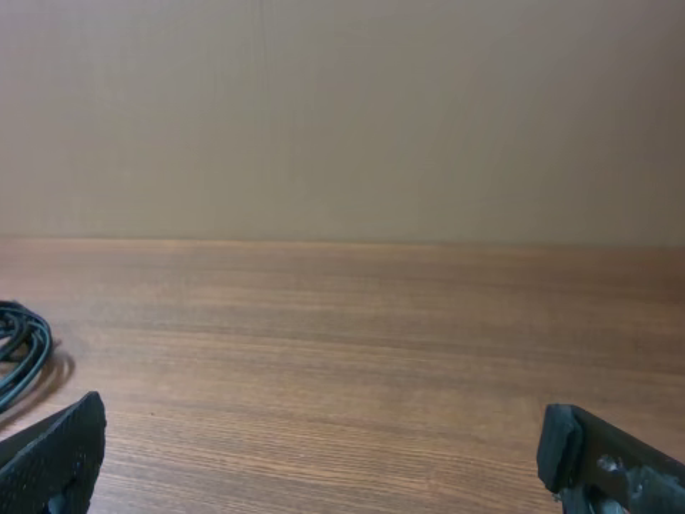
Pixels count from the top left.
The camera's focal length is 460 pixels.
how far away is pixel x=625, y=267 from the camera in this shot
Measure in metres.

0.531 metres

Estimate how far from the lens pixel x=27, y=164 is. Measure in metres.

0.687 metres

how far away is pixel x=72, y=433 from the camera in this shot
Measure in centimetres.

8.1 centimetres

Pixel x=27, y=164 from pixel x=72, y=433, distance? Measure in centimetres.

76.4 centimetres

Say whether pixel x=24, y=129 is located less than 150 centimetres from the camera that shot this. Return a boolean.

true

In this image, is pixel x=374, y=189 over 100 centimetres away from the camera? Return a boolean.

false

